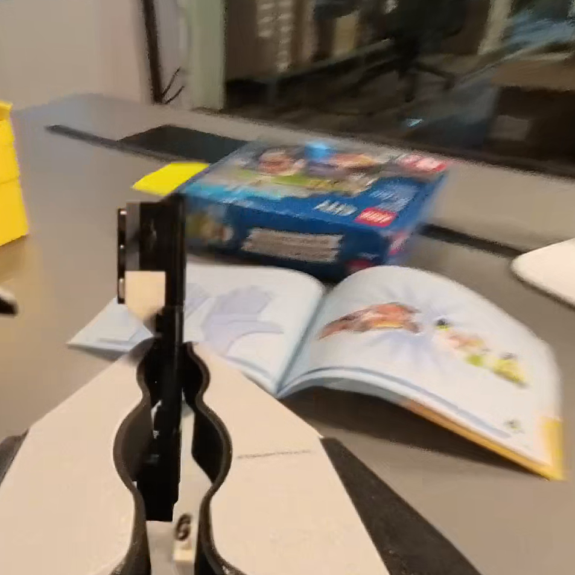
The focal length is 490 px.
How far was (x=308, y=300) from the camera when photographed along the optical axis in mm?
316

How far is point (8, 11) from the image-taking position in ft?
9.026

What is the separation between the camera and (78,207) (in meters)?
0.462

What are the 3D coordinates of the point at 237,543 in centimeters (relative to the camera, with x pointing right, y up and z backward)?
(-0.7, -3.9, -6.8)

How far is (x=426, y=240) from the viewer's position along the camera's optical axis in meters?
0.423

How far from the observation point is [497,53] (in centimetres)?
537.4

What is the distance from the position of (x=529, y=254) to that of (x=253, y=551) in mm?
377

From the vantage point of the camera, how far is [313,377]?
238 mm

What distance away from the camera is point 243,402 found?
103 mm

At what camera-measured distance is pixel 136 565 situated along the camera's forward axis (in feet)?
0.210

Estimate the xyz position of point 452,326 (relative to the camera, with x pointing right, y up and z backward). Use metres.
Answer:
(0.081, -0.024, -0.279)

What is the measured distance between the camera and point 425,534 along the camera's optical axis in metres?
0.076

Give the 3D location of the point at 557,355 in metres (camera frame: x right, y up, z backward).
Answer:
(0.143, -0.043, -0.306)
